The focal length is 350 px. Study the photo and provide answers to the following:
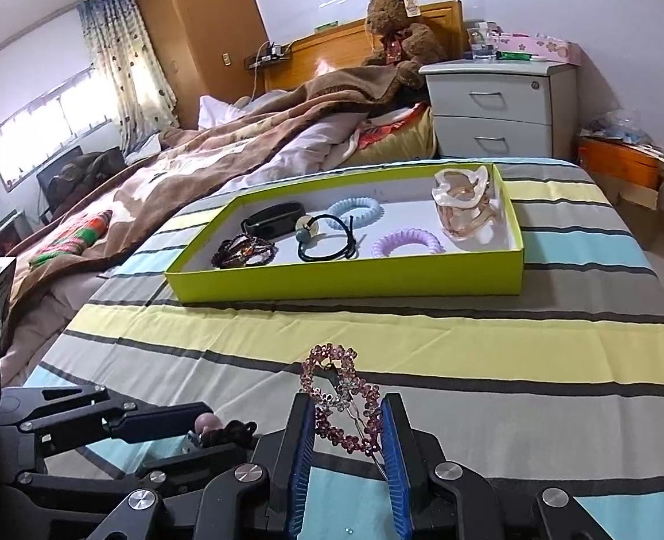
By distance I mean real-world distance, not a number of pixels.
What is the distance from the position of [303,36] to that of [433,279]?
7.219 ft

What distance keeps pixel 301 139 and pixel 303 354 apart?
76.6 centimetres

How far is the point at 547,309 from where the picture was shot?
18.3 centimetres

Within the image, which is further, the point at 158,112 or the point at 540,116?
the point at 158,112

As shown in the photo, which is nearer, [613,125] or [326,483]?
[326,483]

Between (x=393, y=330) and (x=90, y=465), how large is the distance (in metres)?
0.225

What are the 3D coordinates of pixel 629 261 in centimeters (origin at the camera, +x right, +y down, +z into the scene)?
(21.6, -1.5, 19.1)

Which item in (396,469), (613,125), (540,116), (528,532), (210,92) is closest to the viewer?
(528,532)

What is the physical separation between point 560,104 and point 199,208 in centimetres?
98.7

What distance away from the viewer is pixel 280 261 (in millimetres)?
304

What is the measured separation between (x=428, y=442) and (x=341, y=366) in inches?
2.14

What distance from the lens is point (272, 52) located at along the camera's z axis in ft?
6.192

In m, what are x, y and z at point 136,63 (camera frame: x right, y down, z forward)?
(-1.522, -1.680, 2.128)

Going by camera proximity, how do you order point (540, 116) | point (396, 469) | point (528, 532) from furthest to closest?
point (540, 116), point (396, 469), point (528, 532)

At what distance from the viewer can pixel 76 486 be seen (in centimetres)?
9.1

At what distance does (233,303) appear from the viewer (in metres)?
0.277

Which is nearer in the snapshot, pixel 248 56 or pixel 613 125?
pixel 613 125

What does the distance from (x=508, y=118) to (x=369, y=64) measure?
0.612 meters

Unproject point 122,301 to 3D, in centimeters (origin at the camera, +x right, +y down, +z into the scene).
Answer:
(-23.4, 2.8, 34.5)

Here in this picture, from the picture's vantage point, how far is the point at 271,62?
1.944m

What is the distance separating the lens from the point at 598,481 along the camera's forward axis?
0.097m

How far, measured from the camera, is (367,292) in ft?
0.765

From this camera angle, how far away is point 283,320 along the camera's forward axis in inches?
9.51
